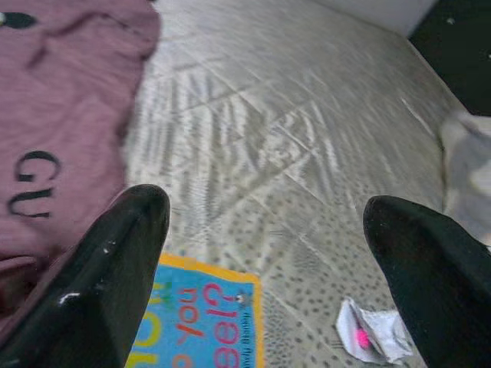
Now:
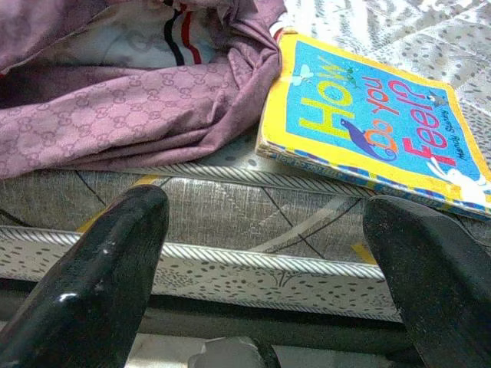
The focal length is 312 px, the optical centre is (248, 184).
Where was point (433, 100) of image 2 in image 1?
[240, 302]
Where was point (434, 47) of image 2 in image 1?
[257, 219]
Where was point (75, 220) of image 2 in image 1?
out of view
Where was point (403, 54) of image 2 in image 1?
[230, 230]
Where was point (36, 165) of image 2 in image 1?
out of view
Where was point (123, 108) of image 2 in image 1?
out of view
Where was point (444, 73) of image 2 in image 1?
[259, 255]
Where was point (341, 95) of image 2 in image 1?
[150, 330]
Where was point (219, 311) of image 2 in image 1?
out of view
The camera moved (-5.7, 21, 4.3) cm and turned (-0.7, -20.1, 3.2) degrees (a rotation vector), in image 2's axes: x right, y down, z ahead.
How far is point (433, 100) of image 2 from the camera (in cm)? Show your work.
Same point in image 1: (240, 302)
Lens distortion: small
Without the rotation = (240, 302) rotated by (0.7, 20.1, -3.2) degrees = (360, 301)
Disparity in y = 301 - 100 = 201 px
Pixels from centre = 301 - 184 = 117 px
Depth = (focal length * move down - pixels from centre * move ahead) / disparity = (312 * 21 - 117 * 4.3) / 201 = (6552 - 503.1) / 201 = 6048.9 / 201 = 30.1 cm
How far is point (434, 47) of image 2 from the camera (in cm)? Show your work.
Same point in image 1: (257, 219)
Lens distortion: small
Without the rotation = (257, 219) rotated by (0.7, 20.1, -3.2) degrees = (374, 214)
Disparity in y = 214 - 47 = 167 px
Pixels from centre = 214 - 184 = 30 px
Depth = (focal length * move down - pixels from centre * move ahead) / disparity = (312 * 21 - 30 * 4.3) / 167 = (6552 - 129) / 167 = 6423 / 167 = 38.5 cm
